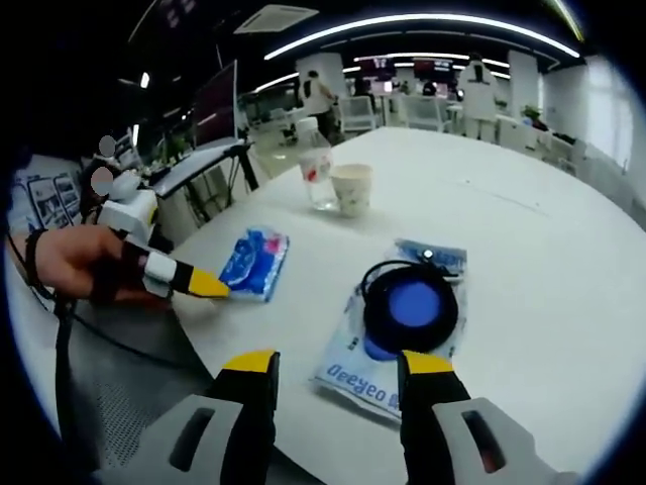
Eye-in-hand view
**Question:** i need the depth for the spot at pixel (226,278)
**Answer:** Roughly 11.7 inches from the viewpoint.

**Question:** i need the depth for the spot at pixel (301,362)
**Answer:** Roughly 8.0 inches from the viewpoint.

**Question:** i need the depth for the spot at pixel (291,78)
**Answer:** Roughly 142.6 inches from the viewpoint.

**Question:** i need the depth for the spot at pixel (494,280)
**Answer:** Roughly 9.0 inches from the viewpoint.

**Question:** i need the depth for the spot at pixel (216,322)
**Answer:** Roughly 10.0 inches from the viewpoint.

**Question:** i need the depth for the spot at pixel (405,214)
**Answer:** Roughly 14.2 inches from the viewpoint.

